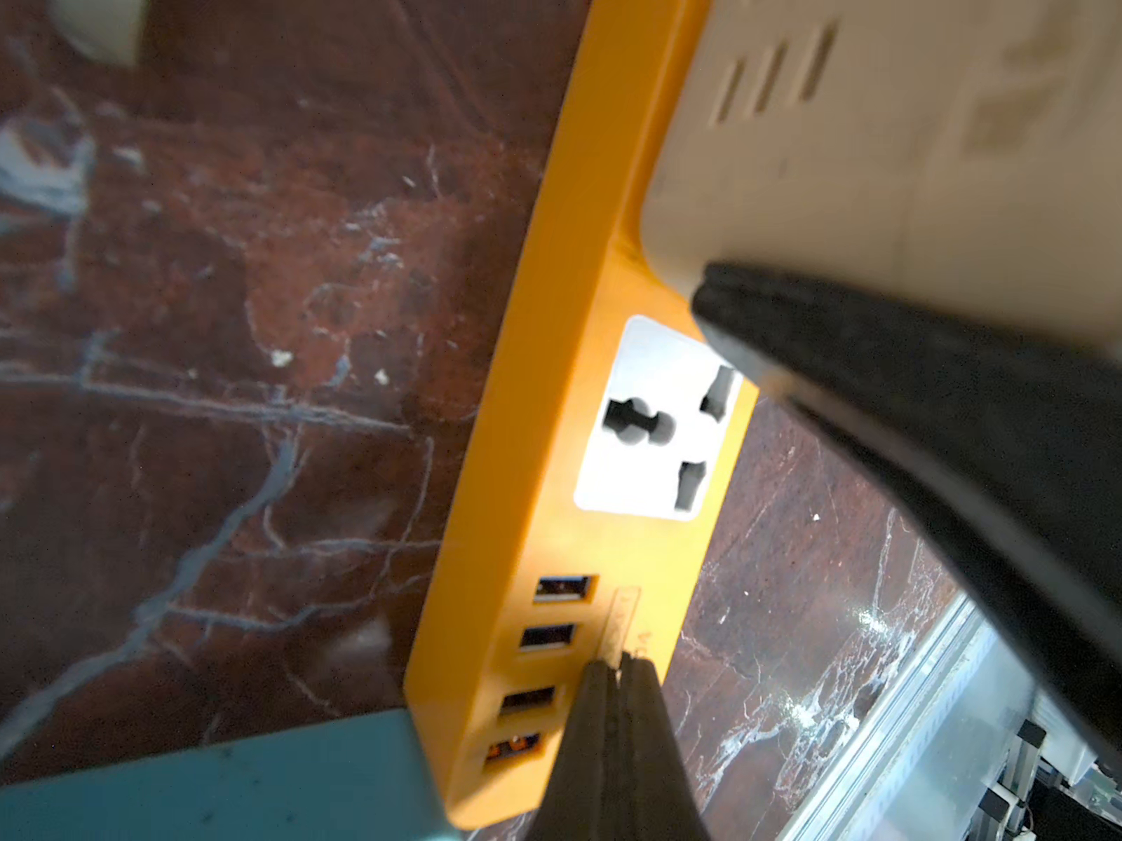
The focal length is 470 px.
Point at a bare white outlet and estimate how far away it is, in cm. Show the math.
Pixel: (661, 425)
Edge pixels: (632, 515), (689, 338)
Size in pixels = √((689 - 632)² + (515 - 338)²) = 186 px
Actual size ≈ 3.2 cm
Depth = focal length × actual size / size in pixels = 470 × 3.2 / 186 = 8.1 cm
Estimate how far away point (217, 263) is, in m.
0.07
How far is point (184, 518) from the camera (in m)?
0.08
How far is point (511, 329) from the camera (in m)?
0.09
